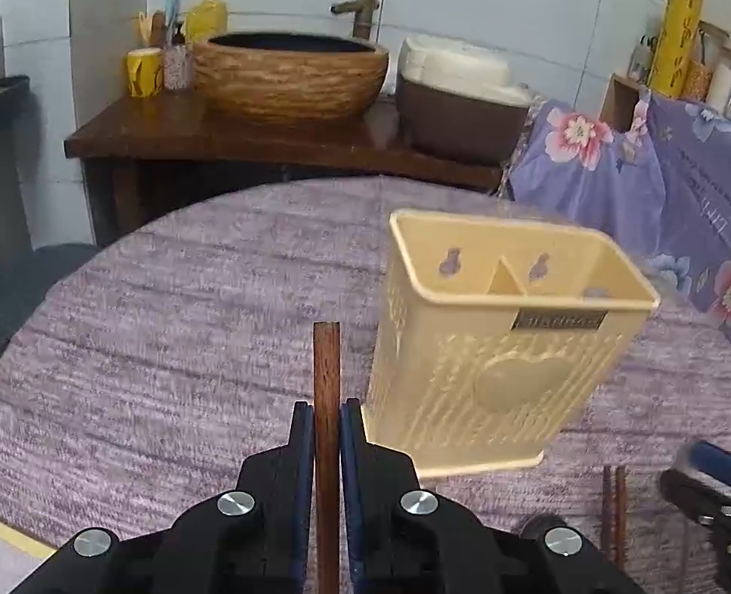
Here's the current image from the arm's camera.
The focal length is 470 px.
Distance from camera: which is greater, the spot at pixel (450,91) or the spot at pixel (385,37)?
the spot at pixel (385,37)
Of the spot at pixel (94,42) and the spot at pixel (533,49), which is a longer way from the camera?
the spot at pixel (533,49)
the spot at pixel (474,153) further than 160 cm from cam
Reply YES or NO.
NO
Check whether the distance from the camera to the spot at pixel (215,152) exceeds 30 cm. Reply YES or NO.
YES
